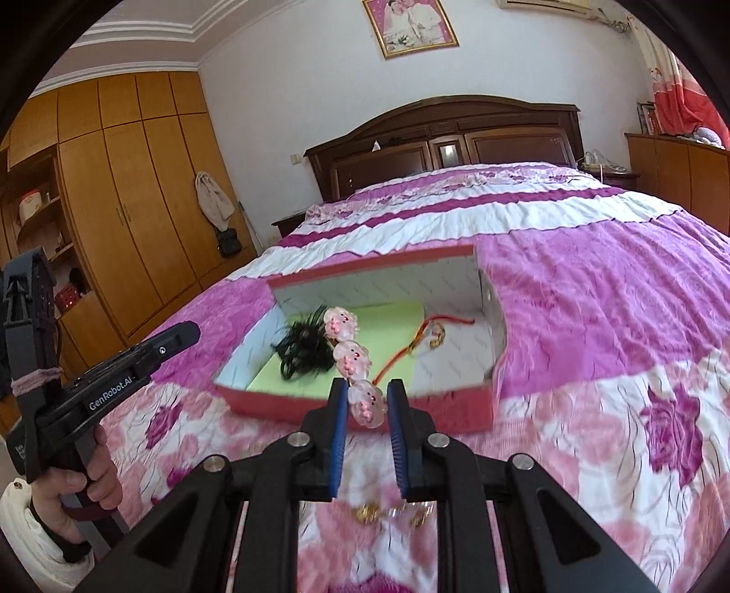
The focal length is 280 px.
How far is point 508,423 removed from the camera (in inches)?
7.03

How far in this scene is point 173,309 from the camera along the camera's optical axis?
1.727 m

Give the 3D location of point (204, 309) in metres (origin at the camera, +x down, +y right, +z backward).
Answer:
(-0.019, -0.401, -0.615)

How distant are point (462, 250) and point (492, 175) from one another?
3.873 ft

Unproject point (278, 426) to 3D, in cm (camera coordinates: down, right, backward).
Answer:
(10.6, -8.6, -25.0)

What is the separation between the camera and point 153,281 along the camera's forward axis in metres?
1.562

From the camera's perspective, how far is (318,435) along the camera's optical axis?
0.255ft

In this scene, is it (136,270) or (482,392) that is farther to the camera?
(136,270)

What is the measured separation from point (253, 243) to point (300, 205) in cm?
64.6

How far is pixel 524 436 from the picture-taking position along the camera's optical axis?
6.40 inches

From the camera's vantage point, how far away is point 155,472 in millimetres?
205

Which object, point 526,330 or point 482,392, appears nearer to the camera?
point 482,392

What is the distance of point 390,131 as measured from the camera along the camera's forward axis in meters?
1.650

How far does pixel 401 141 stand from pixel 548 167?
39.79 inches

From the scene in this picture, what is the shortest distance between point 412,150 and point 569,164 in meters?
1.098

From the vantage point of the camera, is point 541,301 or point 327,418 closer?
point 327,418

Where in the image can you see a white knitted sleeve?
(32, 543)

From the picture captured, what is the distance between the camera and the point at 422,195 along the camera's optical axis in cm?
113.7
